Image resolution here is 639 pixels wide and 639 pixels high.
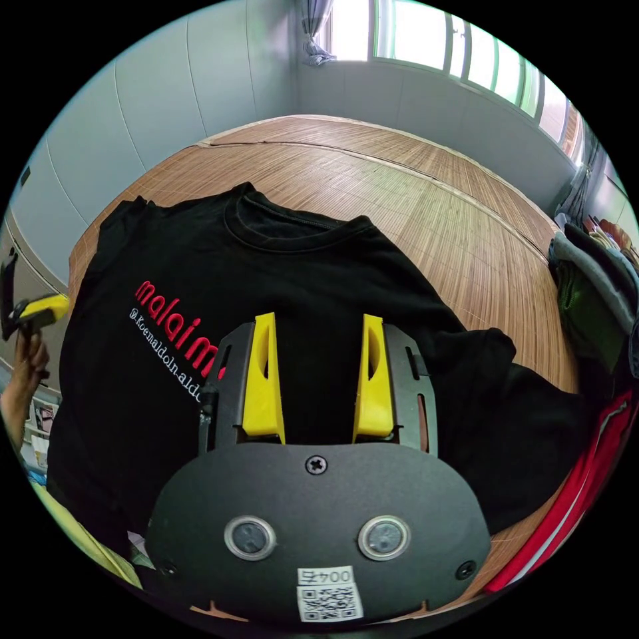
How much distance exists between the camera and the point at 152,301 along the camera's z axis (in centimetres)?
20.6

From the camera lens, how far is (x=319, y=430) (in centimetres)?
15.0

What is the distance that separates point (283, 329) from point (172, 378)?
142 mm

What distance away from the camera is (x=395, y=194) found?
0.301 m

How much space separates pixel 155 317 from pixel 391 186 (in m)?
0.487

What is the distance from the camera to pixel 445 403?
143 mm

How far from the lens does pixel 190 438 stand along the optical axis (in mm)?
144

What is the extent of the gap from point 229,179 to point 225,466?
0.535m

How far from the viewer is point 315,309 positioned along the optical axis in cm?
19.6

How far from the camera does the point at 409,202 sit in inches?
11.47

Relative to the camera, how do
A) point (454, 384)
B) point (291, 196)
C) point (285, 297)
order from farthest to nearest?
point (291, 196)
point (285, 297)
point (454, 384)

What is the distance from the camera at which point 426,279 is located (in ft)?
0.655

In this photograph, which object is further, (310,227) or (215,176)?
(215,176)

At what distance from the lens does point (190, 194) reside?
0.336m

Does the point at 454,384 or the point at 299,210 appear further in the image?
the point at 299,210

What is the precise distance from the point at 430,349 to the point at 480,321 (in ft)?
0.357

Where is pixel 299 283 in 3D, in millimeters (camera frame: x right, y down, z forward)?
(-19, -49, 210)

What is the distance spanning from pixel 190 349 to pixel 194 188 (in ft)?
1.496

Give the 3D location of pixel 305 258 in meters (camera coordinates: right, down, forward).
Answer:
(-0.013, -0.083, 0.223)

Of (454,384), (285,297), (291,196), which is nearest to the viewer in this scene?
(454,384)

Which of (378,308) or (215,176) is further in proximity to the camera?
(215,176)

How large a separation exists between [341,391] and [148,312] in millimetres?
274

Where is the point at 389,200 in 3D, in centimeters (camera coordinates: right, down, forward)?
(13.7, -23.8, 29.2)
